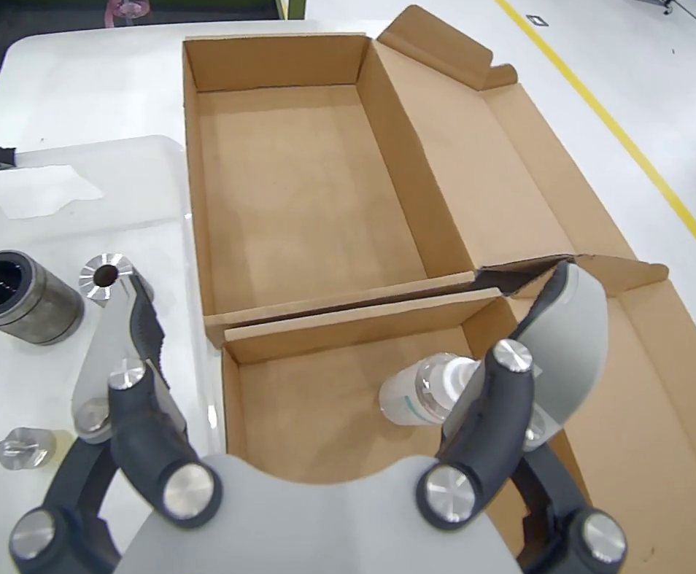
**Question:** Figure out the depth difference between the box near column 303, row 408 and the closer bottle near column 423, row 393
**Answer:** 8 cm

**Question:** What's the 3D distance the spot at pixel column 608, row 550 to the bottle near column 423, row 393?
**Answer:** 15 cm

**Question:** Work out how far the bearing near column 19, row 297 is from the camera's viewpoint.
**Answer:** 22 cm

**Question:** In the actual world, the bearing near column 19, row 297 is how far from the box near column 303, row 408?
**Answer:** 22 cm

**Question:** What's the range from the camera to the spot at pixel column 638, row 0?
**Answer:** 242 cm

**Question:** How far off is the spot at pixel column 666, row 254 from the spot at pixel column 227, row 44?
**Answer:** 161 cm

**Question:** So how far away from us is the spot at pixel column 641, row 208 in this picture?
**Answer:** 134 cm

